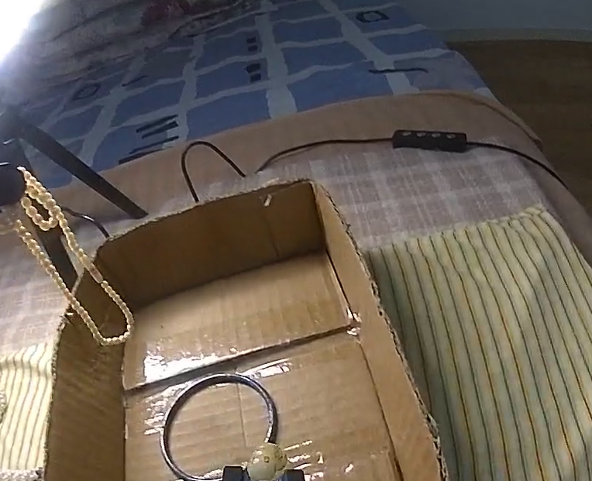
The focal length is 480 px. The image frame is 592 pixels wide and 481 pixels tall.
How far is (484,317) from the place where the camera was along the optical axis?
0.900 ft

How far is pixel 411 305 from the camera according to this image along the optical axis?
29.4 cm

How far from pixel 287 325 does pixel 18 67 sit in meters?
1.068

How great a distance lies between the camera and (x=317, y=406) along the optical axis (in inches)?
10.03

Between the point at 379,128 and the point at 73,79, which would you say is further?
the point at 73,79

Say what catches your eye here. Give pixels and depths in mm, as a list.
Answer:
- bed cover (545, 360): 244 mm

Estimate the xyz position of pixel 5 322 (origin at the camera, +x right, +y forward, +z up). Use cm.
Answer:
(-27.5, 38.8, -6.5)

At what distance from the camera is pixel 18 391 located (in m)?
0.314

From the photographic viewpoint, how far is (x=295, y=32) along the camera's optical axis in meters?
0.861

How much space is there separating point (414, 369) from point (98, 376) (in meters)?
0.193

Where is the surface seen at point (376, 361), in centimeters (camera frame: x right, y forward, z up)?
(4.3, 24.4, -6.2)

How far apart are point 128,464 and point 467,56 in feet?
5.131

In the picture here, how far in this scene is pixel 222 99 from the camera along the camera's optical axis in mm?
669

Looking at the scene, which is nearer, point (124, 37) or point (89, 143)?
point (89, 143)

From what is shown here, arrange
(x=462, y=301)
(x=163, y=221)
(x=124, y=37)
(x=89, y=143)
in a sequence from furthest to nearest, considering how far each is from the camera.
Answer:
(x=124, y=37) > (x=89, y=143) > (x=163, y=221) > (x=462, y=301)

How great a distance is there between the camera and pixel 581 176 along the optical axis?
91.2cm

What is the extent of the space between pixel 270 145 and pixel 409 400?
35.6cm

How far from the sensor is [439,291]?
29.7 cm
